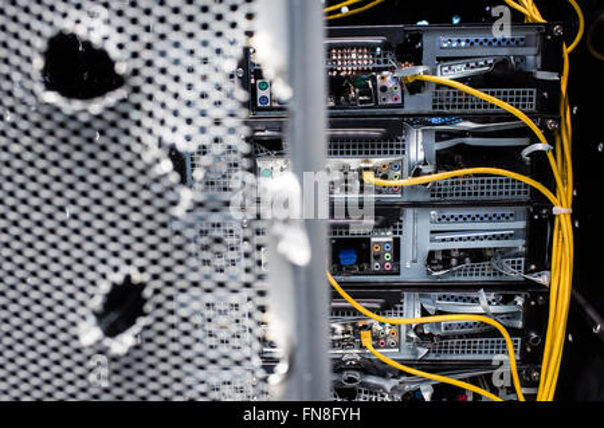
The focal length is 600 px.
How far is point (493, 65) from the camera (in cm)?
60.2
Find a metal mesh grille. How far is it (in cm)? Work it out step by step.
Location: (479, 105)
Opposite edges: (432, 101), (536, 98)
Apparent size = √((536 − 432)² + (101 − 98)²) = 104 px
Real size ≈ 10.6 cm
Depth = focal length × real size / apparent size = 600 × 10.6 / 104 = 61.2 cm
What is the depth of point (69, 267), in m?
0.417
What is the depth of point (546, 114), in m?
0.603
